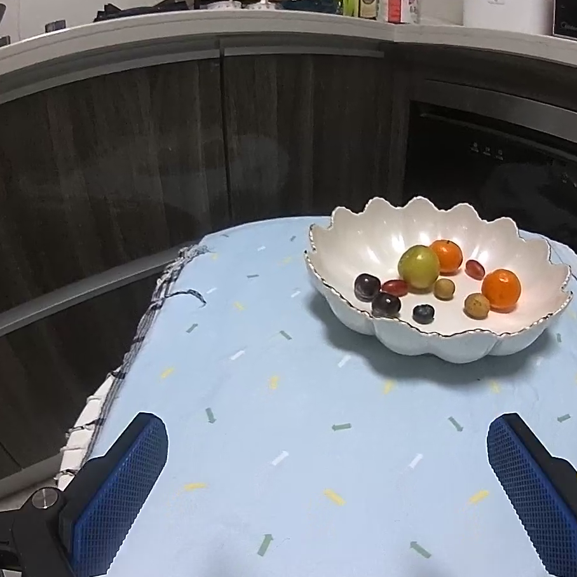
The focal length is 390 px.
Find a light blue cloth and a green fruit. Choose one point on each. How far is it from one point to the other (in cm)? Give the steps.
Light blue cloth: pixel (326, 536), depth ≈ 21.3 cm
Green fruit: pixel (418, 264), depth ≈ 41.1 cm
Offset across the image ≈ 21.3 cm
Depth offset = 41.1 - 21.3 = 19.8 cm
Straight-line distance = √(offset across the image² + depth offset²) = √(21.3² + 19.8²) = 29.1 cm
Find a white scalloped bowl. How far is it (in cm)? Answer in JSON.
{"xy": [368, 241], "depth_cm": 48.1}
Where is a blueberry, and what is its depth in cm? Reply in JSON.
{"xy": [365, 287], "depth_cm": 41.0}
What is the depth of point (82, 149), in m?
0.447
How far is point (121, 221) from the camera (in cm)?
54.2
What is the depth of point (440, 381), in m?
0.328
